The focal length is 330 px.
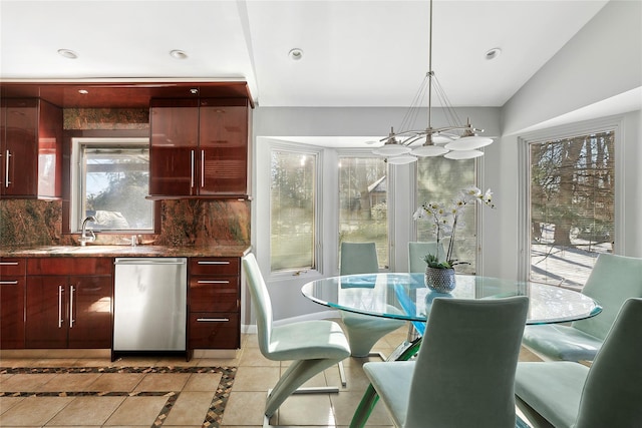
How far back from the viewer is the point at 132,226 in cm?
341

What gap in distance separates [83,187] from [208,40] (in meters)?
2.17

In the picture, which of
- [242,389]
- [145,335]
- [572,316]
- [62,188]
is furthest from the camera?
[62,188]

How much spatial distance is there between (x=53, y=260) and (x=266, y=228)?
1842 millimetres

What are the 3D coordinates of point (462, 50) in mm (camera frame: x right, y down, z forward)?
(1204, -1387, 2777)

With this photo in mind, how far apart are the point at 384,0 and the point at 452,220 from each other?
162cm

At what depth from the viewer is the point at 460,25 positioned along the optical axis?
2527mm

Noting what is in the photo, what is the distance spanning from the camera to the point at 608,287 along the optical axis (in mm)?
2105

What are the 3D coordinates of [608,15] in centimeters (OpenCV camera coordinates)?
(201, -139, 229)

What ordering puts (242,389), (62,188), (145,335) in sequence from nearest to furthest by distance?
(242,389), (145,335), (62,188)

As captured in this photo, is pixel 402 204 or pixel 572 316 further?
pixel 402 204

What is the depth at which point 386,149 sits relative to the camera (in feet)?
6.70

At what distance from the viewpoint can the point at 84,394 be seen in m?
2.28

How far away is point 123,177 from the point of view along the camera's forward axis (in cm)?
340

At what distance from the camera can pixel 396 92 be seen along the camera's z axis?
10.8ft

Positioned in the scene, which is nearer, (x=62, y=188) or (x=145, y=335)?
(x=145, y=335)

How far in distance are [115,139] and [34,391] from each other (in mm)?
2282

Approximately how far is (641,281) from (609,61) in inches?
58.8

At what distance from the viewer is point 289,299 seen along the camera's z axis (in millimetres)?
3635

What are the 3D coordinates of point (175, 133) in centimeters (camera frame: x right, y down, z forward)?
(-136, -75, 306)

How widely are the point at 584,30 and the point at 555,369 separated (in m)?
2.48

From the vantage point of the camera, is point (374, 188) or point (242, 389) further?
point (374, 188)

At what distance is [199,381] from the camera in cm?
246
